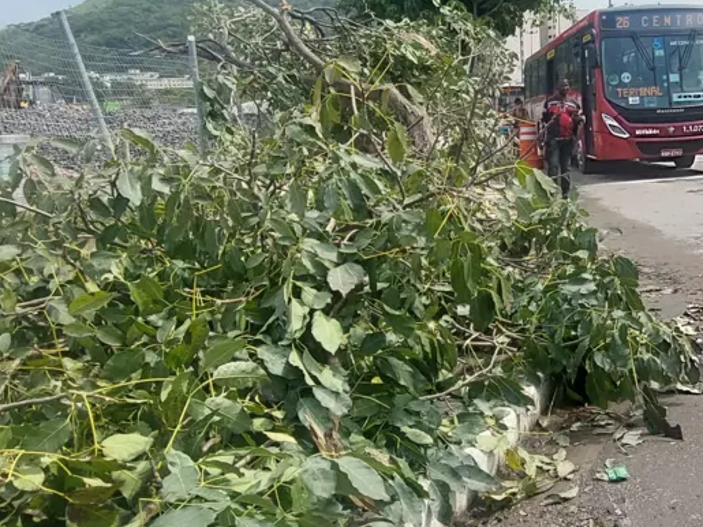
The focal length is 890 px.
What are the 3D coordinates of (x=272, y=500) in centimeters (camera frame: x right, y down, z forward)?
(-17, 55, 211)

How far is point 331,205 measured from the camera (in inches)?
117

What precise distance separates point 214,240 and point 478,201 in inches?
41.4

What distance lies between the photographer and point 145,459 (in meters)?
2.09

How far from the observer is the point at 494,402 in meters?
3.19

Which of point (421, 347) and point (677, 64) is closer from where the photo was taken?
point (421, 347)

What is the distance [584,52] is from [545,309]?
1323 centimetres

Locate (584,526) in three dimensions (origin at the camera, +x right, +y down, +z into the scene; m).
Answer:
(0.75, 0.84, 2.74)

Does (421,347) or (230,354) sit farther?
(421,347)

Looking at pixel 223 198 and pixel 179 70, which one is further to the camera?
pixel 179 70

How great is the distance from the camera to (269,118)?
5185mm

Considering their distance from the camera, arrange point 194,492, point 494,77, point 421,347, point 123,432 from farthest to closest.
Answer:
1. point 494,77
2. point 421,347
3. point 123,432
4. point 194,492

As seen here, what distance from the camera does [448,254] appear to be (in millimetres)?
3015

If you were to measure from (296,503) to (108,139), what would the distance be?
8.43ft

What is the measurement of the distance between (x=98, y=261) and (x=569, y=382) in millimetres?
1973

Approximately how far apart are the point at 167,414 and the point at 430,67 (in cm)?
363

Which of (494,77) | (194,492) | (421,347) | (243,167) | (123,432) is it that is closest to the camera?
(194,492)

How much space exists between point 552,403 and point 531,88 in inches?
862

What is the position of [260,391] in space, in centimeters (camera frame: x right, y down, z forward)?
(-24, 36, 257)

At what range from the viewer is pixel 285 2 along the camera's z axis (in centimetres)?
562

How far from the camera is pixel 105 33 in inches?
288

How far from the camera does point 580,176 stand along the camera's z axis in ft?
53.8

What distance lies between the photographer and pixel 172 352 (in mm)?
2433
